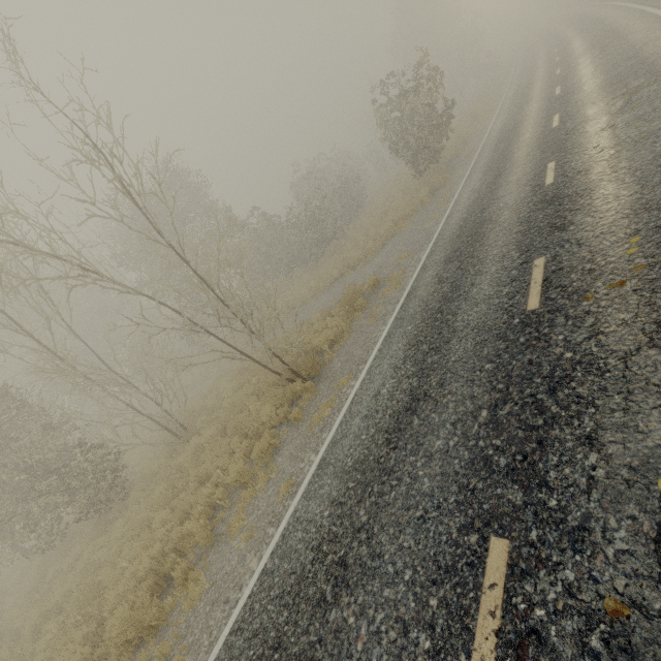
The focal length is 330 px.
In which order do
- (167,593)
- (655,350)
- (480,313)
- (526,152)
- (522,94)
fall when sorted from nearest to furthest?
(655,350) → (480,313) → (167,593) → (526,152) → (522,94)

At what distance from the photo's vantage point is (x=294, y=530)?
5.25 metres

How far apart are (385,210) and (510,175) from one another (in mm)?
10730

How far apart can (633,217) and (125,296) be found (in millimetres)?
31162

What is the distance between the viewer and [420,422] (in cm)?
502

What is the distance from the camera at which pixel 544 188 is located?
8172mm

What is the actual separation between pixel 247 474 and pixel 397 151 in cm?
1894

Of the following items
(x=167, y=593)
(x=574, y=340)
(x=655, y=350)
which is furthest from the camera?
(x=167, y=593)

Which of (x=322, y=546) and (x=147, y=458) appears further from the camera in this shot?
(x=147, y=458)

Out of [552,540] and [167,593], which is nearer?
[552,540]

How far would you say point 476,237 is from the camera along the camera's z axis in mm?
8820

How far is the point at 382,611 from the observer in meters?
3.37

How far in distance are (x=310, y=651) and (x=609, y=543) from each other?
3174 millimetres

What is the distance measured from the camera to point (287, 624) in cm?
404

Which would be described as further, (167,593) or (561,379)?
(167,593)

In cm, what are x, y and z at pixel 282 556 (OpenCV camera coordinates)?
(-73, 342, 501)

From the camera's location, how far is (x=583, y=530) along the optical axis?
2.79 m

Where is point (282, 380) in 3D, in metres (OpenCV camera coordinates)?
(-1.63, 1.70, 11.21)

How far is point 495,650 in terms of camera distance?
8.51 feet

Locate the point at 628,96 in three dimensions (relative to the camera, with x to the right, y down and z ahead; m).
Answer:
(8.13, -6.38, 9.02)

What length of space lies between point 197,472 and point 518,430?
8995 millimetres
